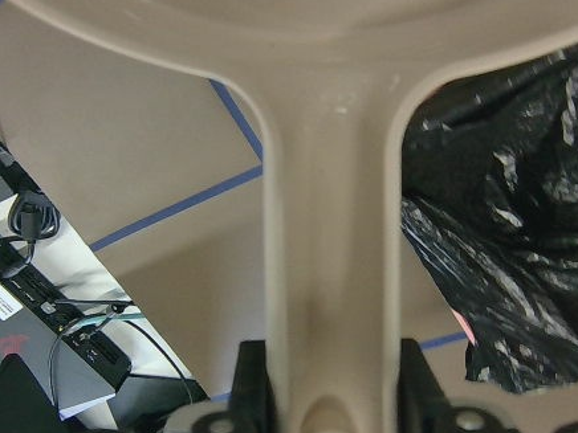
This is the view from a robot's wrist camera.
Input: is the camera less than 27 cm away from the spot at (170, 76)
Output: No
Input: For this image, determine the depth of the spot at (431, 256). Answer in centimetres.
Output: I'd estimate 44.6 cm.
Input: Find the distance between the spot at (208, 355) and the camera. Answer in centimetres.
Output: Roughly 71.0 cm from the viewpoint.
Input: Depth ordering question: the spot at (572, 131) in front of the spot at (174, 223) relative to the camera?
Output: Yes
